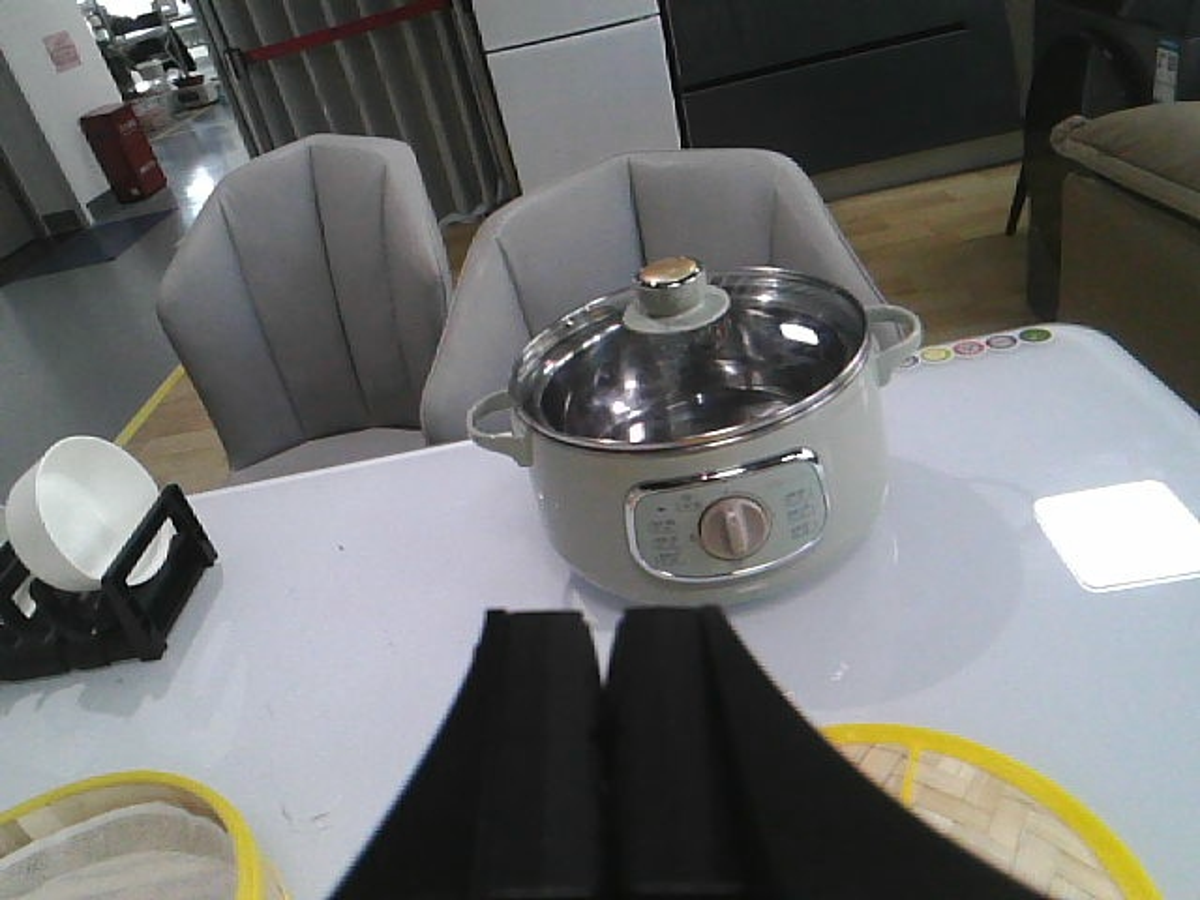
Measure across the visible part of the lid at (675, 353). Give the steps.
Real size ≈ 23.5 cm
Endpoints: (522, 353), (865, 353)
Size in the image = 865 − 522 = 343 px
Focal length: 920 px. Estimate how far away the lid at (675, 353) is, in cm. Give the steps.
Depth = focal length × real size / size in the image = 920 × 23.5 / 343 = 63.0 cm
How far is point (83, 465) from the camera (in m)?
0.714
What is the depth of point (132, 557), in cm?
67.7
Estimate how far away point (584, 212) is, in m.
0.990
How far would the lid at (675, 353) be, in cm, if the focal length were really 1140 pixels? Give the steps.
Depth = focal length × real size / size in the image = 1140 × 23.5 / 343 = 78.1 cm
